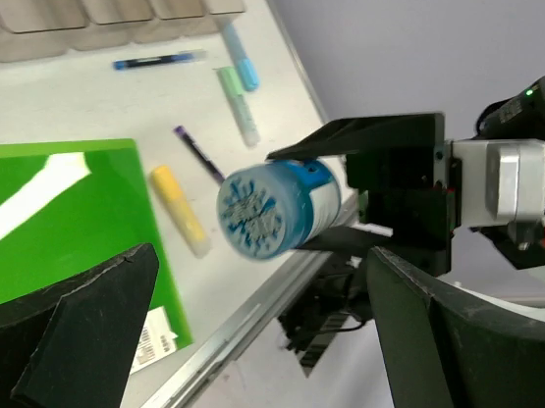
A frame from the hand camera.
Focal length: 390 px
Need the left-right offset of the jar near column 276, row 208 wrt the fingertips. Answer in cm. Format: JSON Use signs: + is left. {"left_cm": -0.7}
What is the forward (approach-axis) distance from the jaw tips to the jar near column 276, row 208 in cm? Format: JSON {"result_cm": 7.4}
